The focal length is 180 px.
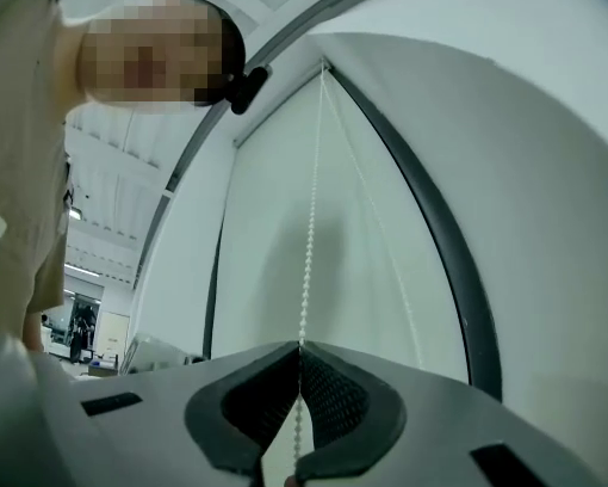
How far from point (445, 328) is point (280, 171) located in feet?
2.028

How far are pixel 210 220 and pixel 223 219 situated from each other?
0.240ft

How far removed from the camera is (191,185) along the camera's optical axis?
767 mm

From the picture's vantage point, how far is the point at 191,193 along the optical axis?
75.2 centimetres

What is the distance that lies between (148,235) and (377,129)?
10.033ft

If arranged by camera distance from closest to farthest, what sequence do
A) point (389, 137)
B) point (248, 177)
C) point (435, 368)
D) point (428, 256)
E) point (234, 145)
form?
point (435, 368) → point (428, 256) → point (389, 137) → point (248, 177) → point (234, 145)

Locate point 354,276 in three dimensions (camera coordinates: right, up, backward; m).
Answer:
(0.088, -0.057, -0.303)

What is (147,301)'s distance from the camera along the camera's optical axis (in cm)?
46.5

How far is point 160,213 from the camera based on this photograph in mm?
1843

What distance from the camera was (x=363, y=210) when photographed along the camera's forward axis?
338mm

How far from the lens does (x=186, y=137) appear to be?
1.158 m

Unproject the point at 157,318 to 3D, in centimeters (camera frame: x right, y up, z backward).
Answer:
(-48.7, -24.2, -47.2)

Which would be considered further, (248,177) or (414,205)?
(248,177)

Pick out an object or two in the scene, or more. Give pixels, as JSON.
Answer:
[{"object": "bead chain", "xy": [310, 224]}, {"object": "pale window covering", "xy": [270, 215]}]

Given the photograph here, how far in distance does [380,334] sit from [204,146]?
3.943 ft

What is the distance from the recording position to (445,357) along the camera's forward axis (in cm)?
17.6

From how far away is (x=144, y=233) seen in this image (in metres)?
2.208

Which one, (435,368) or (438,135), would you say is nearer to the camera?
(435,368)
